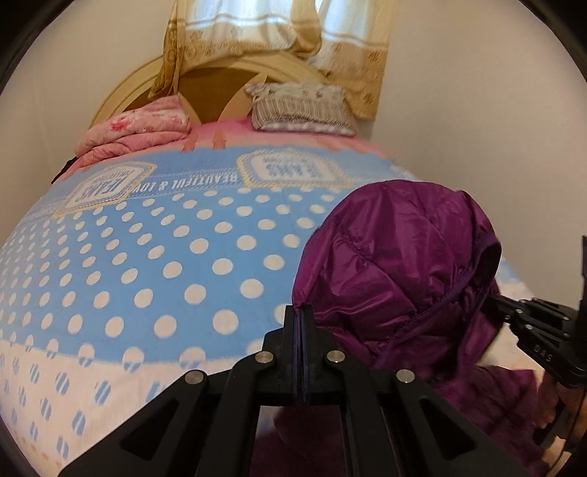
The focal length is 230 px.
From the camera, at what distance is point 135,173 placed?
1.735 ft

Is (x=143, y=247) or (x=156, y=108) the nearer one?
(x=143, y=247)

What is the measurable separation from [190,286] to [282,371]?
0.247 meters

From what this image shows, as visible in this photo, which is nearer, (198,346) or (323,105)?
(198,346)

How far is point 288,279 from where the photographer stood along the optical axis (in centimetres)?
31.1

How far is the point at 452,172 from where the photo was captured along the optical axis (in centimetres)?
123.3

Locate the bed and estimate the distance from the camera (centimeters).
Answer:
[154,257], 30.3 centimeters

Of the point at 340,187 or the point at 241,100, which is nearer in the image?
the point at 340,187

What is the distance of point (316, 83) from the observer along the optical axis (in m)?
1.063

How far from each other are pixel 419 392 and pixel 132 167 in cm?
83.5

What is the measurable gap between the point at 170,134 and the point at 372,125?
51.12 inches

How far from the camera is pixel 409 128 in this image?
4.522 ft

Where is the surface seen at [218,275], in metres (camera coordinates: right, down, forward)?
(-0.106, 0.031, 0.297)

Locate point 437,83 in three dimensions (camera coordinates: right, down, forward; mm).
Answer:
(1042, -1246, 1052)

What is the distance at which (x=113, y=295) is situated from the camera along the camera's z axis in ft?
0.774

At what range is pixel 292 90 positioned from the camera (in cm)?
100.2

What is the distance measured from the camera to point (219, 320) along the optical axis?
0.246 m

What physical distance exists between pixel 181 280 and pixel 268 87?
3.893 ft
